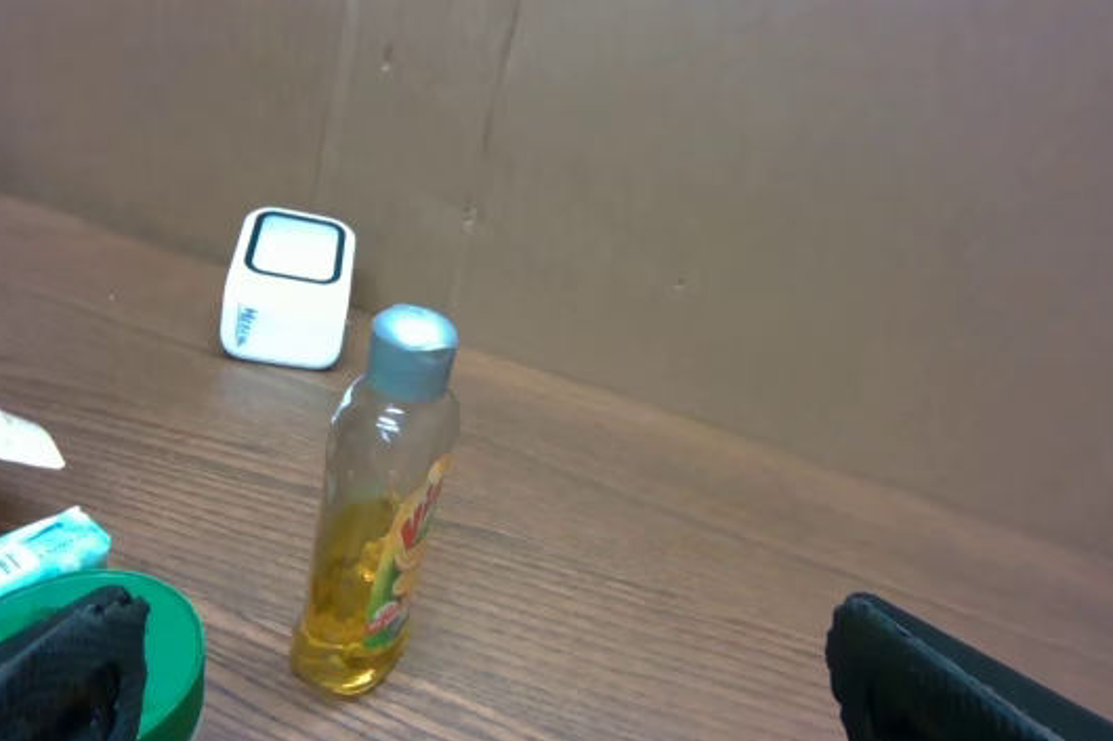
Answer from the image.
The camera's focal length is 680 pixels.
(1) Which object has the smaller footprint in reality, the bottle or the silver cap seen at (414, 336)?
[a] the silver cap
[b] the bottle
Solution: a
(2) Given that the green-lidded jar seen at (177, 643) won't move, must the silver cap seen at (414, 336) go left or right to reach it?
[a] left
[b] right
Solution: a
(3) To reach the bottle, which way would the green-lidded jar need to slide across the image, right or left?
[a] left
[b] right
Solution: b
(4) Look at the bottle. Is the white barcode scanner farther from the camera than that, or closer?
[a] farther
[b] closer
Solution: a
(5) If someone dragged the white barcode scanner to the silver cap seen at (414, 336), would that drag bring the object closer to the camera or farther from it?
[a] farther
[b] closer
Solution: b
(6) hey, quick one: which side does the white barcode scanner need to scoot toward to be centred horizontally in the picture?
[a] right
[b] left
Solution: a
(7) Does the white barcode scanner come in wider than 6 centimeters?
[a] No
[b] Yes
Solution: b
